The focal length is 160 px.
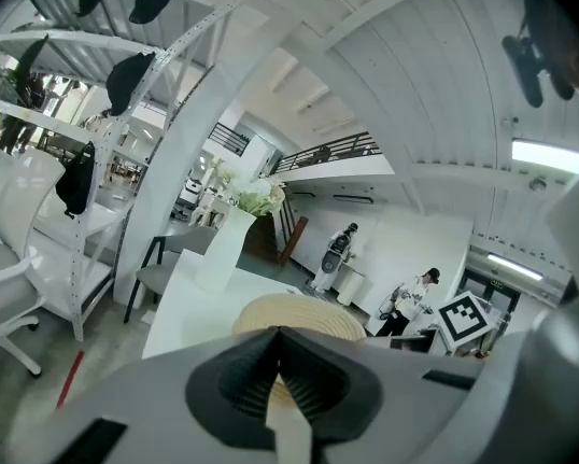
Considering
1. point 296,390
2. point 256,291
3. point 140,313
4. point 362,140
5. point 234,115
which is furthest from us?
point 234,115

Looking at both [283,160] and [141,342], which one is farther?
[283,160]

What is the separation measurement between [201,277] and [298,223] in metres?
3.348

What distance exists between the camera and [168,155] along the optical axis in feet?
2.620

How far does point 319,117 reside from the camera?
5927mm

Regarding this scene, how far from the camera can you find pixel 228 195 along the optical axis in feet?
1.158

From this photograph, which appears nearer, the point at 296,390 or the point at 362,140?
the point at 296,390

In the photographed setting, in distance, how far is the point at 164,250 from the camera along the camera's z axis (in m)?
0.932

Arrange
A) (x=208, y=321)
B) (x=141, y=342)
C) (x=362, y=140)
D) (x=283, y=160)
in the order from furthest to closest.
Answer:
(x=283, y=160), (x=362, y=140), (x=141, y=342), (x=208, y=321)

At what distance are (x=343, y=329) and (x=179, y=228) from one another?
10.680 ft

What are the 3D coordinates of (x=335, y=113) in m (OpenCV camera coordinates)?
(1.769, -4.461, 5.434)

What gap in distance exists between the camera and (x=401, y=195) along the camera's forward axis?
119.33 inches

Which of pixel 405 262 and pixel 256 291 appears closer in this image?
pixel 256 291

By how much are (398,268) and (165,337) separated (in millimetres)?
3519

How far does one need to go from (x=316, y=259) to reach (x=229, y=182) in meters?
4.226

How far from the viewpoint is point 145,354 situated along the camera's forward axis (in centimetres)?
13.3

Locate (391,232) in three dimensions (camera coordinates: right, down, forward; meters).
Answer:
(2.151, -0.031, 3.197)

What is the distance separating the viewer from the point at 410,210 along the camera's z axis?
3036 millimetres

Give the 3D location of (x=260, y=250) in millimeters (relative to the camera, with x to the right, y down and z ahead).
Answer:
(-640, 410, 3598)

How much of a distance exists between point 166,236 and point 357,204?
4.163 m

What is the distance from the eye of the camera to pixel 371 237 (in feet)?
11.444

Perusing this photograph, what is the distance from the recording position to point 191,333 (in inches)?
8.72

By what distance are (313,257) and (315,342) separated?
4507mm
